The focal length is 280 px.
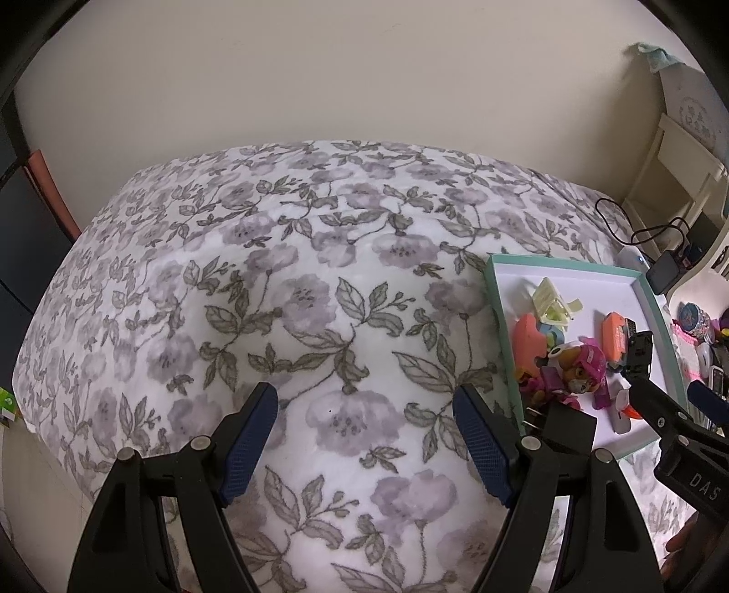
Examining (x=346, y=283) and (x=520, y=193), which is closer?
(x=346, y=283)

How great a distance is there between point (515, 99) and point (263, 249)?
0.523 meters

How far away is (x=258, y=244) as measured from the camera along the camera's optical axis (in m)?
0.332

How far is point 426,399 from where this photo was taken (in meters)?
0.229

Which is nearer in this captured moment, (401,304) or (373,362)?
(373,362)

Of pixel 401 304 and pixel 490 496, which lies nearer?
pixel 490 496

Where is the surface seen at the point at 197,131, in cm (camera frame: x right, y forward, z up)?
(-40.4, 48.6, 44.3)

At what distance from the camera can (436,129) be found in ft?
1.459

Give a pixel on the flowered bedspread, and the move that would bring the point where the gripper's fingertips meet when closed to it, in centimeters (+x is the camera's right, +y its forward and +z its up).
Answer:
(319,283), offset (-4.6, 16.5, 6.7)

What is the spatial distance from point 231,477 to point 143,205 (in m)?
0.630

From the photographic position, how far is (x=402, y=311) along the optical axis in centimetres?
27.4

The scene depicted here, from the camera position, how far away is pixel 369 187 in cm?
38.3

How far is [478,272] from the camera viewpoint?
29.8 cm

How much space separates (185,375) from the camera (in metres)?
0.241

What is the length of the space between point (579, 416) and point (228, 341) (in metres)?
0.327

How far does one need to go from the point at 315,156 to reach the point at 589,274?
0.484m

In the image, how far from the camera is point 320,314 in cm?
27.5

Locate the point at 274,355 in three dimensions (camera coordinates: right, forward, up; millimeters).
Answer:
(-84, 253, -39)
